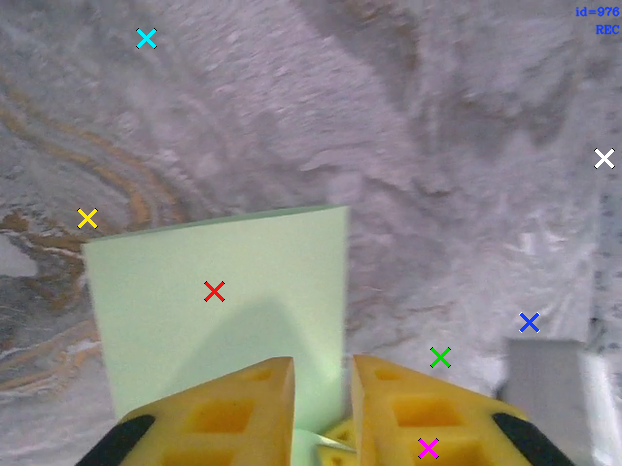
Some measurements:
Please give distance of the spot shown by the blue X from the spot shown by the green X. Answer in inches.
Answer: 6.2
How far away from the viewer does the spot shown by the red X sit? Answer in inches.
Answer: 5.5
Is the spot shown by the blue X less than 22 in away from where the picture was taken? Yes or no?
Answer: yes
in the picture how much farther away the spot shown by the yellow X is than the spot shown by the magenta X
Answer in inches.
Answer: 2.1
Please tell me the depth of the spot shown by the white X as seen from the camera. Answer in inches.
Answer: 18.3
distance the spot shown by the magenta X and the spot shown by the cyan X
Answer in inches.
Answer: 5.1
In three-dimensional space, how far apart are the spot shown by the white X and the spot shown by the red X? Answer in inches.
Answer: 20.6
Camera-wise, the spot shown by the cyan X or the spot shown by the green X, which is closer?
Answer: spot shown by the cyan X
